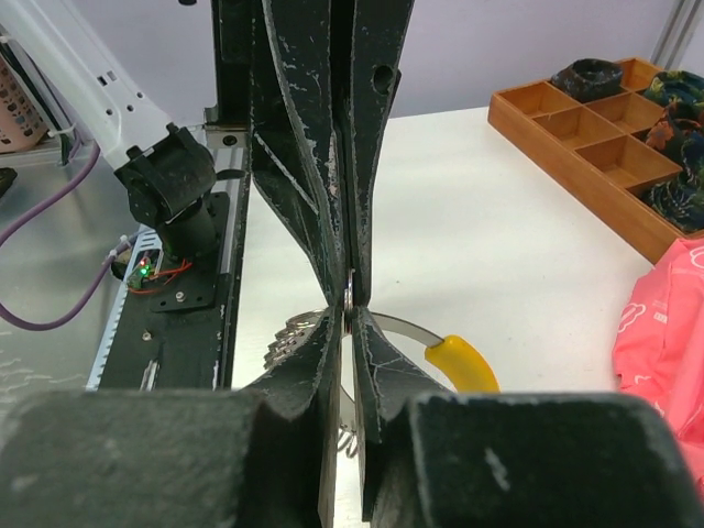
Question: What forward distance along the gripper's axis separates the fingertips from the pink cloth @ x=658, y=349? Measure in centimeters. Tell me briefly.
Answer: I'd say 8.4 cm.

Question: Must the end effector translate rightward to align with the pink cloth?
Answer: yes

